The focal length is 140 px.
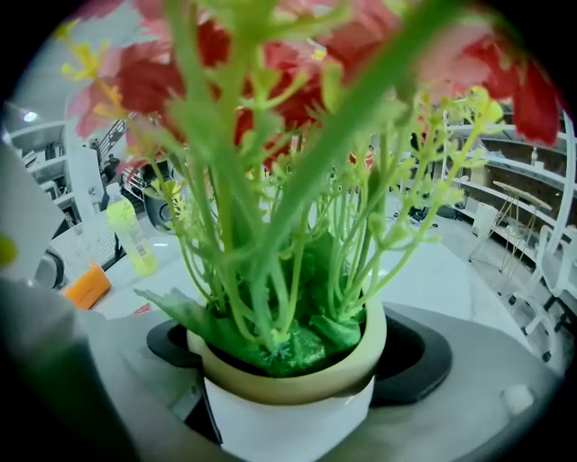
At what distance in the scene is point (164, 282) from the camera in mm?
216

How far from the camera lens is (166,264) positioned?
270 millimetres

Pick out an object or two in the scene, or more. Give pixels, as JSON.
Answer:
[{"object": "pot", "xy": [289, 411]}]

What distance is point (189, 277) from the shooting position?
22.7 cm
